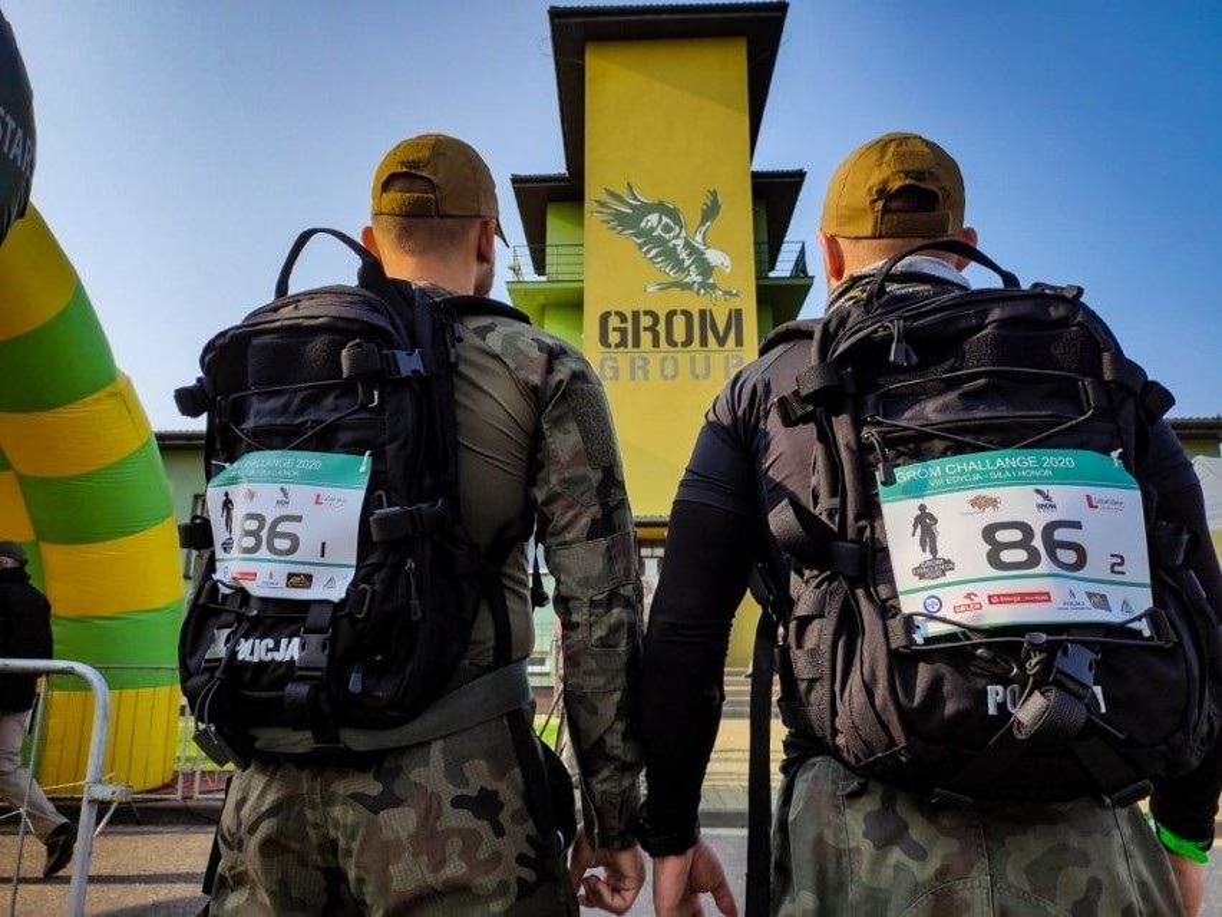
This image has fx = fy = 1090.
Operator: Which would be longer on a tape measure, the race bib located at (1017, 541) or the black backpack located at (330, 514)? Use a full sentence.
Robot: The larger object between the race bib located at (1017, 541) and the black backpack located at (330, 514) turns out to be the black backpack.
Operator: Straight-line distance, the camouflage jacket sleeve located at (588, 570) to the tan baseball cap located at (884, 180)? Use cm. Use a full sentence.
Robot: As the crow flies, the camouflage jacket sleeve located at (588, 570) to the tan baseball cap located at (884, 180) is 53.9 cm.
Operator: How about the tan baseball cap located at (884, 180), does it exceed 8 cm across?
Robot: yes
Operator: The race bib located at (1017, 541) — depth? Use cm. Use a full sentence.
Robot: Looking through the camera, the race bib located at (1017, 541) is about 95.7 cm away.
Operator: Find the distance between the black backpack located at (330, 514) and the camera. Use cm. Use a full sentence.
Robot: Relative to the camera, the black backpack located at (330, 514) sits at a depth of 110.1 cm.
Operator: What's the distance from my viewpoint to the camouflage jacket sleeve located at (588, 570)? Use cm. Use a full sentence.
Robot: The camera sees the camouflage jacket sleeve located at (588, 570) at a depth of 120.3 cm.
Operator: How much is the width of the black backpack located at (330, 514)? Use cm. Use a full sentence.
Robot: Measured across, the black backpack located at (330, 514) comes to 32.7 cm.
